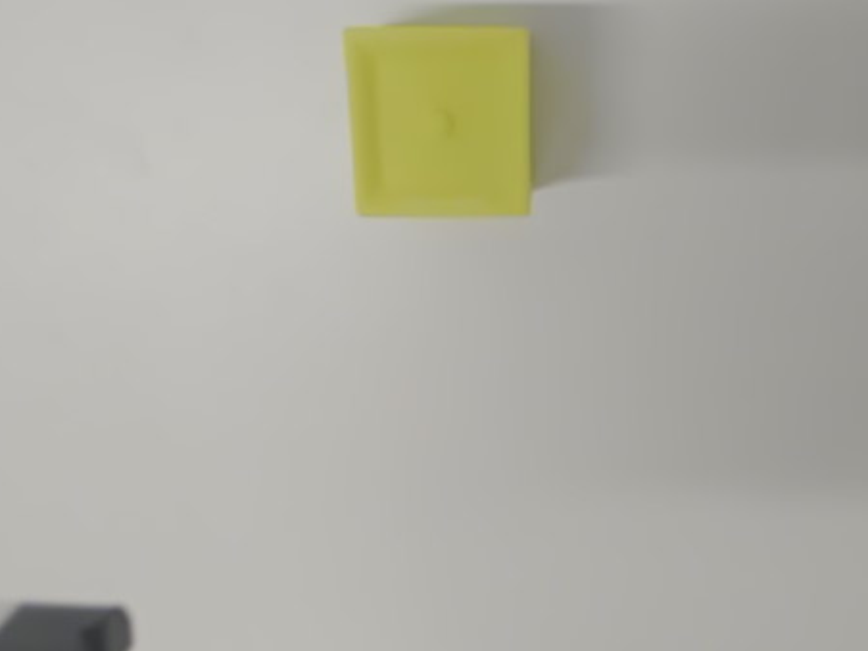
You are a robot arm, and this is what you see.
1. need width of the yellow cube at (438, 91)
Around 52 millimetres, I'd say.
